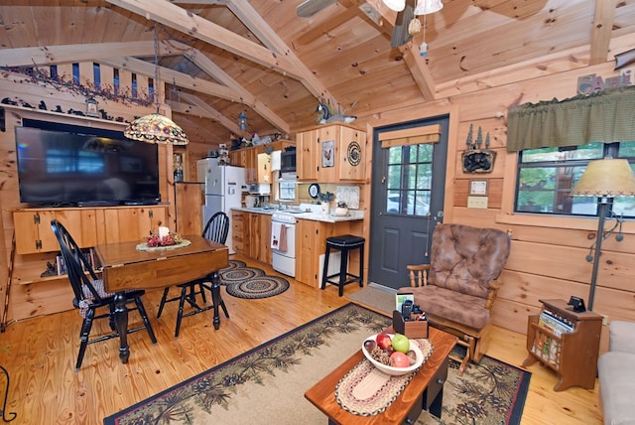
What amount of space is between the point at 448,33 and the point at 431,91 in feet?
1.78

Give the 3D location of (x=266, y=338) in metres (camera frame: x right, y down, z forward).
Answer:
(-0.45, 1.10, 2.35)

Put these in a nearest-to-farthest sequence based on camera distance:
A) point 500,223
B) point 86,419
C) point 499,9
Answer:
point 86,419
point 499,9
point 500,223

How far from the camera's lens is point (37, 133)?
253 cm

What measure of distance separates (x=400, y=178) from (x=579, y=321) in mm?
2093

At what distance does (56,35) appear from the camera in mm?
2619

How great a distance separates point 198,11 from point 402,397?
4.17 meters

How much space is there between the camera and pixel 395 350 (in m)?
1.33

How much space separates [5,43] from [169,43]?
159 cm

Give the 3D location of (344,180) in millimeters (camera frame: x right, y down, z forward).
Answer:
(347, -410, 3418)

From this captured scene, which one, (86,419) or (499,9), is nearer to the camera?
(86,419)

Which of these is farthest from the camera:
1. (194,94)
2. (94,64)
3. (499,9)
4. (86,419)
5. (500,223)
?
(194,94)

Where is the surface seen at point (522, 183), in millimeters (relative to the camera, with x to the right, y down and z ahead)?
(1882, -269, 2467)

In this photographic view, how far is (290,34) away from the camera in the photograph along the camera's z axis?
3102 mm

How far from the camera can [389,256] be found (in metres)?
3.49

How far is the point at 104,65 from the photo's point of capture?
10.0 feet

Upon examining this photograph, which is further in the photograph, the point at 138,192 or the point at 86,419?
the point at 138,192

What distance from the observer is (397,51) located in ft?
9.04

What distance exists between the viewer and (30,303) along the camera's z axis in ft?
8.77

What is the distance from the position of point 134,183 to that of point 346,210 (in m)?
2.60

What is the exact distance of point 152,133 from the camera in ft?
6.93

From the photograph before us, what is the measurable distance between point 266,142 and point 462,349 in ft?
14.0

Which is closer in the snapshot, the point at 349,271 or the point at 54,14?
the point at 54,14
